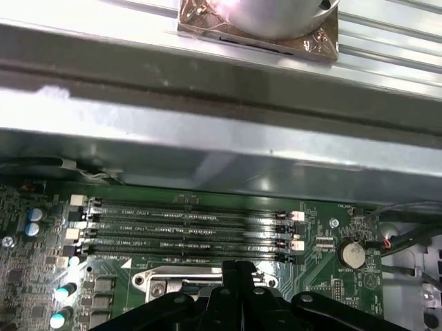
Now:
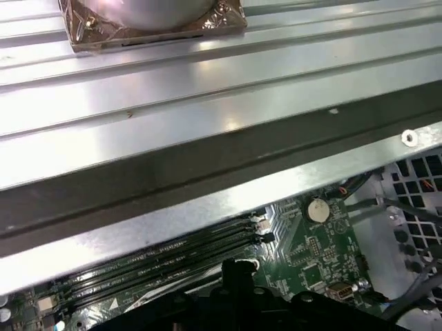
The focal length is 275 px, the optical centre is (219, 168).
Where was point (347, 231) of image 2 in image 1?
[376, 289]
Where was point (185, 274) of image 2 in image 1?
[203, 263]
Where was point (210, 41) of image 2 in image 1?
[298, 61]
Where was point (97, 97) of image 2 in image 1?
hidden
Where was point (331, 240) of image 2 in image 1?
[356, 291]
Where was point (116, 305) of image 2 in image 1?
[129, 266]
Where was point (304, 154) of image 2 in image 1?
[433, 137]
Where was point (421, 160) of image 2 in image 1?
out of view
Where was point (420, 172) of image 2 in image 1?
out of view
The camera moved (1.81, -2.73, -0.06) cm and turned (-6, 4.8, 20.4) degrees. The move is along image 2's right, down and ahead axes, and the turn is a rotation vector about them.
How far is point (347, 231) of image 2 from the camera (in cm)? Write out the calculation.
In image 1: (376, 289)
Lens distortion: small
Corrected for the turn = (376, 289) rotated by (6, -4.8, -20.4) degrees = (368, 199)
Disparity in y = 199 − 231 = -32 px
Pixels from centre = 199 − 168 = 31 px
Depth = (focal length × move down − pixels from centre × move ahead) / disparity = (275 × (-2.73) − 31 × (-0.06)) / (-32) = (-750.75 − (-1.86)) / (-32) = -748.89 / (-32) = 23.4 cm
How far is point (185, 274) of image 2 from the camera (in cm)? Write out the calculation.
In image 1: (203, 263)
Lens distortion: small
Corrected for the turn = (203, 263) rotated by (6, -4.8, -20.4) degrees = (209, 236)
Disparity in y = 236 − 274 = -38 px
Pixels from centre = 236 − 168 = 68 px
Depth = (focal length × move down − pixels from centre × move ahead) / disparity = (275 × (-2.73) − 68 × (-0.06)) / (-38) = (-750.75 − (-4.08)) / (-38) = -746.67 / (-38) = 19.6 cm
